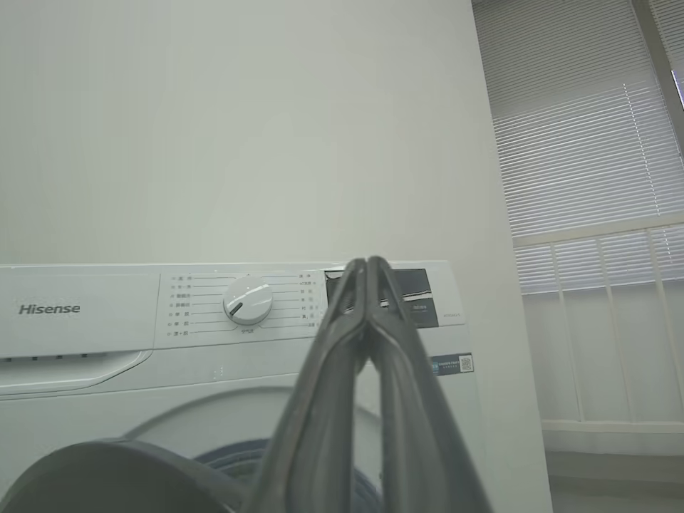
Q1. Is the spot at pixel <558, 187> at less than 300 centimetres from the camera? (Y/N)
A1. Y.

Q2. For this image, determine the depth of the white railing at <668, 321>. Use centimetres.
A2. Approx. 121.9 centimetres.

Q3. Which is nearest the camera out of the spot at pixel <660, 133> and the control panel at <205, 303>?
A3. The control panel at <205, 303>.

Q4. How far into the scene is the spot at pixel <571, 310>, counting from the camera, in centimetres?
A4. Approx. 145.7 centimetres.

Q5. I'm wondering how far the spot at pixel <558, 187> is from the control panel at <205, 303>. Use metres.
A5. Approx. 1.562 metres.

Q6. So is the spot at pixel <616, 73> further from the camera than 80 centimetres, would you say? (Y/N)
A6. Y.

